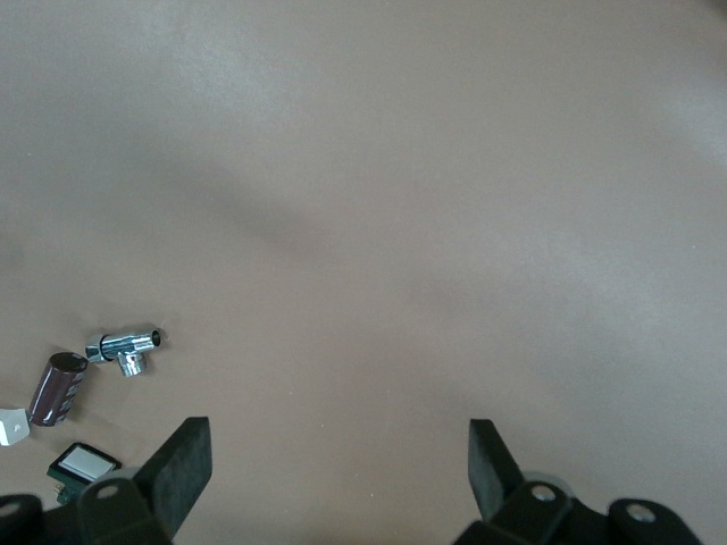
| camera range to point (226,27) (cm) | 34 |
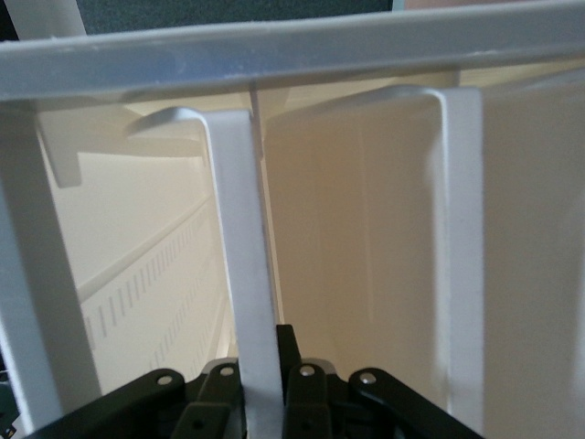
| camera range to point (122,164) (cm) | 18 |
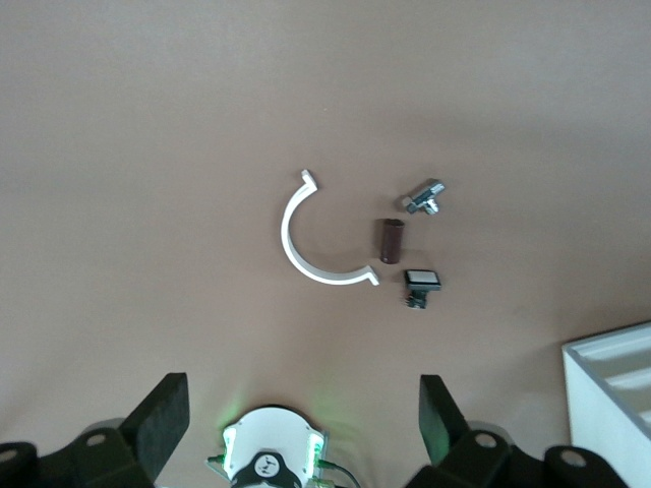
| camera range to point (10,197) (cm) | 55 |
